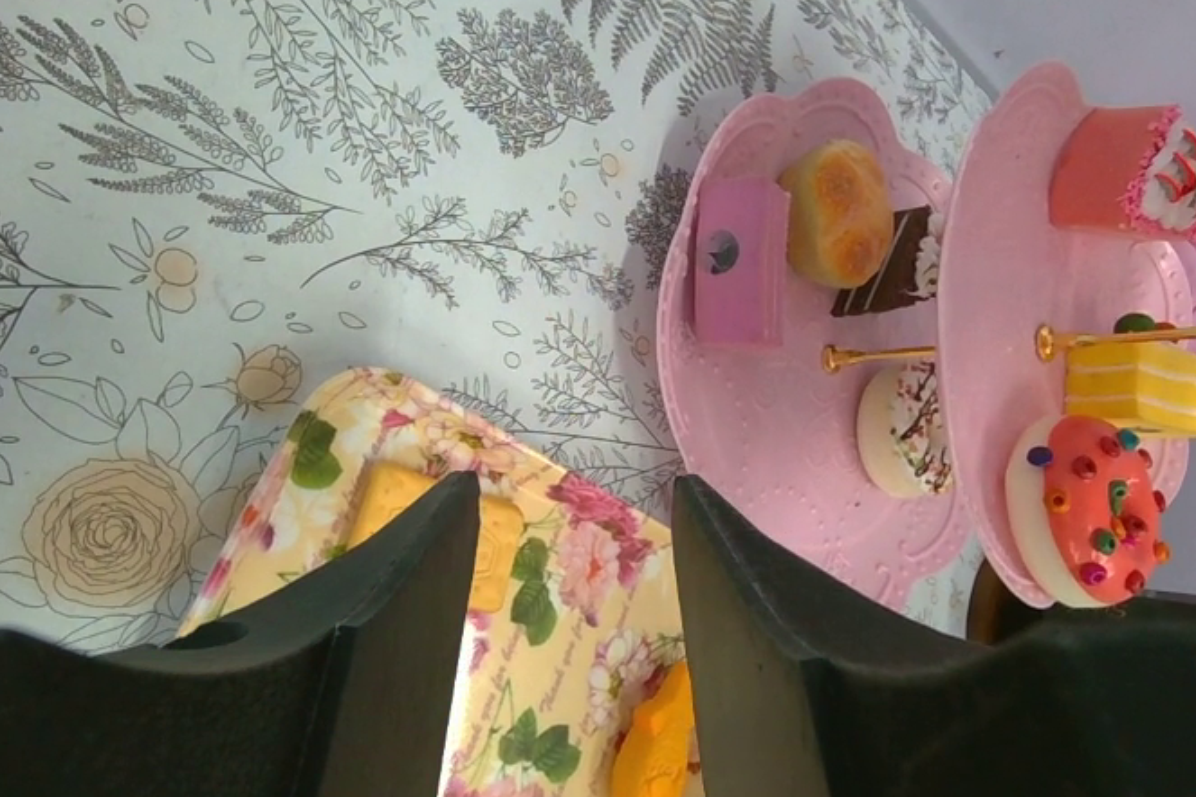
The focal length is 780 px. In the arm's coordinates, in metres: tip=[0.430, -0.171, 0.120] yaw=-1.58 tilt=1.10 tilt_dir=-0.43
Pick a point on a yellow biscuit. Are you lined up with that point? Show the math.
Yellow biscuit: pixel (395, 484)
Spot straight below the gripper: (357, 475)
Error right in the image ≈ 0.008 m
Error up in the image ≈ -0.002 m
Image right, in the arm's axes = (cos(yaw), sin(yaw)) = (cos(-1.58), sin(-1.58)) = (-0.009, -1.000)
Image up, in the arm's axes = (-sin(yaw), cos(yaw)) = (1.000, -0.009)
Move = error right × image right + error up × image up = 0.008 × (-0.009, -1.000) + (-0.002) × (1.000, -0.009) = (-0.002, -0.008) m
New position = tip + move = (0.430, -0.171) + (-0.002, -0.008) = (0.428, -0.179) m
Distance to move = √((-0.002)² + (-0.008)²) = 0.008 m
Lined up (within 0.02 m)? 0.008 < 0.02, so yes
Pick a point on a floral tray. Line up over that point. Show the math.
Floral tray: pixel (570, 653)
Spot straight below the gripper: (357, 475)
Error right in the image ≈ 0.081 m
Error up in the image ≈ -0.065 m
Image right, in the arm's axes = (cos(yaw), sin(yaw)) = (cos(-1.58), sin(-1.58)) = (-0.009, -1.000)
Image up, in the arm's axes = (-sin(yaw), cos(yaw)) = (1.000, -0.009)
Move = error right × image right + error up × image up = 0.081 × (-0.009, -1.000) + (-0.065) × (1.000, -0.009) = (-0.066, -0.080) m
New position = tip + move = (0.430, -0.171) + (-0.066, -0.080) = (0.364, -0.251) m
Distance to move = √((-0.066)² + (-0.080)²) = 0.104 m
Lined up before moving (within 0.02 m)? 0.104 ≥ 0.02, so no
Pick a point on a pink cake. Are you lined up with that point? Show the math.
Pink cake: pixel (1133, 184)
Spot straight below the gripper: (357, 475)
Error right in the image ≈ 0.232 m
Error up in the image ≈ 0.105 m
Image right, in the arm's axes = (cos(yaw), sin(yaw)) = (cos(-1.58), sin(-1.58)) = (-0.009, -1.000)
Image up, in the arm's axes = (-sin(yaw), cos(yaw)) = (1.000, -0.009)
Move = error right × image right + error up × image up = 0.232 × (-0.009, -1.000) + 0.105 × (1.000, -0.009) = (0.103, -0.233) m
New position = tip + move = (0.430, -0.171) + (0.103, -0.233) = (0.533, -0.404) m
Distance to move = √(0.103² + (-0.233)²) = 0.255 m
Lined up (within 0.02 m)? 0.255 ≥ 0.02, so no
